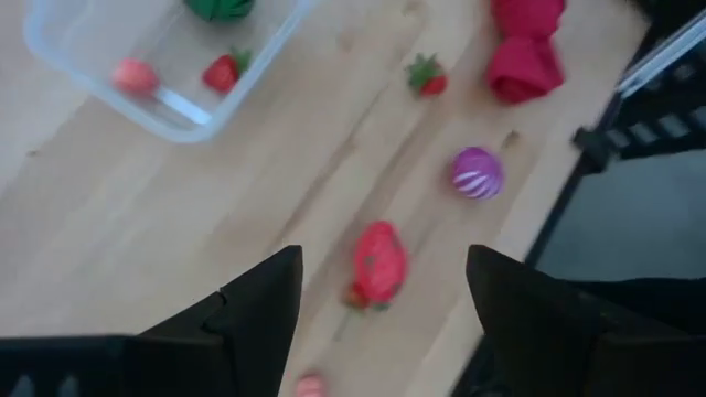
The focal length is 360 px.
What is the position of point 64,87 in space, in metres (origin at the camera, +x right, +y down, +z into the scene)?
(-0.229, -0.090, 0.278)

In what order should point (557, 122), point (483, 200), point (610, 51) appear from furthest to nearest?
point (610, 51)
point (557, 122)
point (483, 200)

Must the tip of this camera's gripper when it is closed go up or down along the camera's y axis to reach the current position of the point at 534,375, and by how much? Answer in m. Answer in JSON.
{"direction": "down", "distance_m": 0.018}

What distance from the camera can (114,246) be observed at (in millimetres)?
281

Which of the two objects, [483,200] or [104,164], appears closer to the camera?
[104,164]

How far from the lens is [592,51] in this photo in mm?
431

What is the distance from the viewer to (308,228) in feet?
1.065

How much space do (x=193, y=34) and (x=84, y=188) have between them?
0.154 metres

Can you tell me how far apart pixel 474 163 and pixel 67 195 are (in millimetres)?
339

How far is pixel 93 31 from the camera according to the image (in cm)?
28.5

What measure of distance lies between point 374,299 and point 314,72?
21.3cm

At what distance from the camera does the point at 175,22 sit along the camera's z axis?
0.989 feet

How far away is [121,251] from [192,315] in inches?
10.59

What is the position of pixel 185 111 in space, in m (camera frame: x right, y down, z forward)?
(-0.143, -0.076, 0.300)

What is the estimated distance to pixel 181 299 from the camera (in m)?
0.293

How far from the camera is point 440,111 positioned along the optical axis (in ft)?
1.207

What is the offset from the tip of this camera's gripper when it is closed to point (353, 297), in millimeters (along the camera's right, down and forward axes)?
(-12, 66, 208)

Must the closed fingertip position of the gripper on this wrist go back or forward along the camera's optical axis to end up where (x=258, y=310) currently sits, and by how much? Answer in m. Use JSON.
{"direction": "back", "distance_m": 0.038}

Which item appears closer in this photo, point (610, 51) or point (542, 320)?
point (542, 320)

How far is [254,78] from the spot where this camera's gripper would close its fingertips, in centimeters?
18.2

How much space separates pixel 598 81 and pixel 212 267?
0.481 metres

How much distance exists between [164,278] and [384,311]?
0.194 meters

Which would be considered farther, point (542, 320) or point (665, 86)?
point (665, 86)

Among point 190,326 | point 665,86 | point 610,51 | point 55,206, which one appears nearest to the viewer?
point 190,326

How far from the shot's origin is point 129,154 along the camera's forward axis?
28.8 centimetres

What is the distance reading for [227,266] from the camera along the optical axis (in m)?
0.304

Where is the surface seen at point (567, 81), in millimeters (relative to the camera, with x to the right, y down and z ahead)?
(250, -142, 417)
